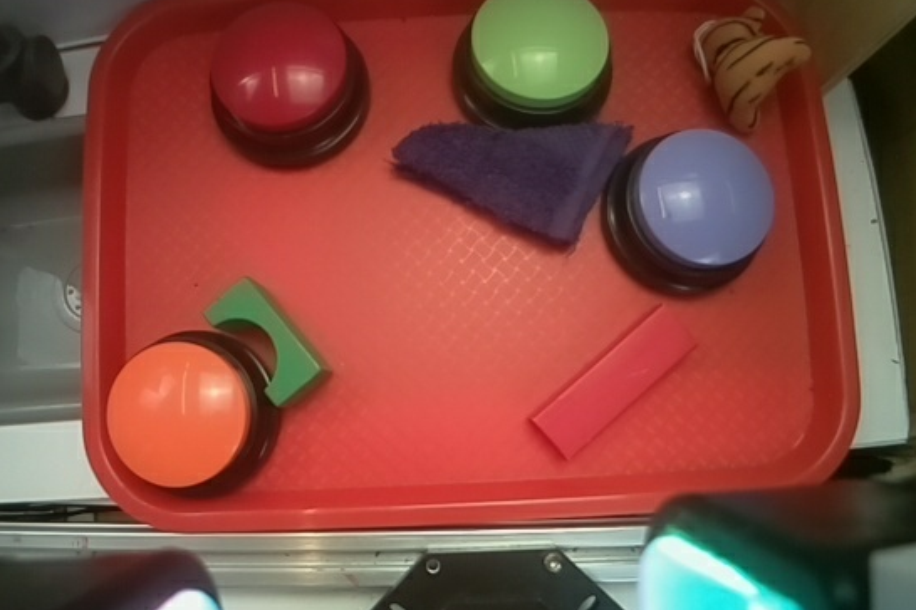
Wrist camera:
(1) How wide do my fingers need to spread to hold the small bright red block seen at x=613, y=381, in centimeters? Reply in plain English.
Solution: The physical width of the small bright red block seen at x=613, y=381 comes out to 3 centimeters.
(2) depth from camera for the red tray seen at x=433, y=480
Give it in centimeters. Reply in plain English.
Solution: The distance from the camera to the red tray seen at x=433, y=480 is 30 centimeters.
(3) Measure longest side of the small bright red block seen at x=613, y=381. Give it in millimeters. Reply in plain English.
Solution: From one end to the other, the small bright red block seen at x=613, y=381 is roughly 94 millimeters.
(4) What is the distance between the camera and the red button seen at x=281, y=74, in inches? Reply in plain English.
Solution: Along the camera's viewing axis, the red button seen at x=281, y=74 is 11 inches out.
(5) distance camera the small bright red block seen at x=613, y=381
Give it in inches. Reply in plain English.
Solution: The distance between the lens and the small bright red block seen at x=613, y=381 is 12 inches.
